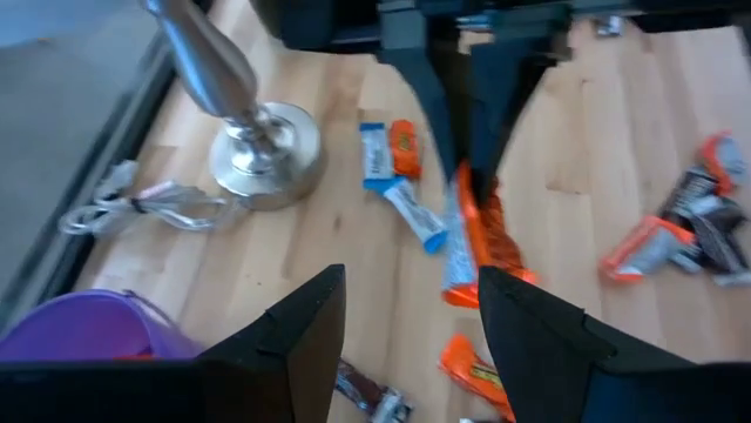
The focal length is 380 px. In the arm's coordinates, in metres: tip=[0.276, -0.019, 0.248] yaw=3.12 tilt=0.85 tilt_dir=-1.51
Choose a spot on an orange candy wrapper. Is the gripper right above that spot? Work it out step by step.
Orange candy wrapper: at (473, 374)
Spot straight below the gripper: (419, 373)
Error right in the image ~ 0.045 m
Error up in the image ~ -0.002 m
Image right, in the arm's axes = (cos(yaw), sin(yaw)) = (cos(3.12), sin(3.12)) = (-1.000, 0.022)
Image up, in the arm's axes = (-sin(yaw), cos(yaw)) = (-0.022, -1.000)
Move = error right * image right + error up * image up = 0.045 * (-1.000, 0.022) + (-0.002) * (-0.022, -1.000) = (-0.045, 0.003) m
New position = tip + move = (0.276, -0.019) + (-0.045, 0.003) = (0.231, -0.016) m
Length of the move = sqrt((-0.045)**2 + 0.003**2) = 0.045 m
Lined up (within 0.02 m)? 0.045 >= 0.02, so no
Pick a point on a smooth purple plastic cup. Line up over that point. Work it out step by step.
Smooth purple plastic cup: at (92, 324)
Spot straight below the gripper: (419, 373)
Error right in the image ~ -0.265 m
Error up in the image ~ 0.031 m
Image right, in the arm's axes = (cos(yaw), sin(yaw)) = (cos(3.12), sin(3.12)) = (-1.000, 0.022)
Image up, in the arm's axes = (-sin(yaw), cos(yaw)) = (-0.022, -1.000)
Move = error right * image right + error up * image up = -0.265 * (-1.000, 0.022) + 0.031 * (-0.022, -1.000) = (0.264, -0.037) m
New position = tip + move = (0.276, -0.019) + (0.264, -0.037) = (0.540, -0.056) m
Length of the move = sqrt(0.264**2 + (-0.037)**2) = 0.267 m
Already lined up (within 0.02 m)? 0.267 >= 0.02, so no
